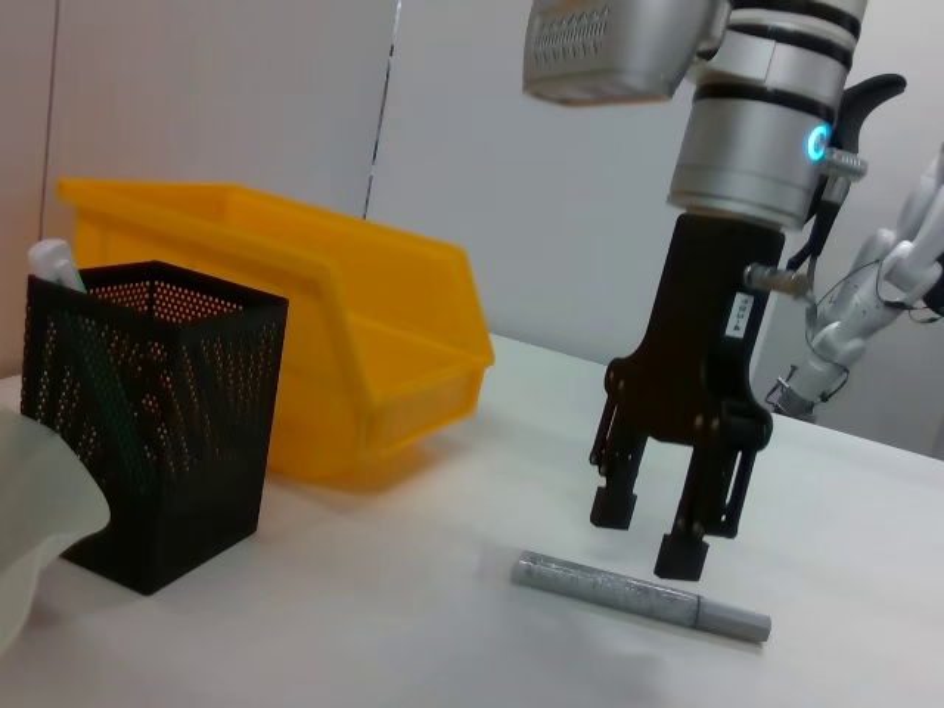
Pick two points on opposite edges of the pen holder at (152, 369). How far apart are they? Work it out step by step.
True size ≈ 13.9 cm
Edge pixels: (119, 582), (162, 264)
Size in pixels = √((162 - 119)² + (582 - 264)²) = 321 px
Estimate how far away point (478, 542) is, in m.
0.44
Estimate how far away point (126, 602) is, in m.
0.34
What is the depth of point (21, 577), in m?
0.25
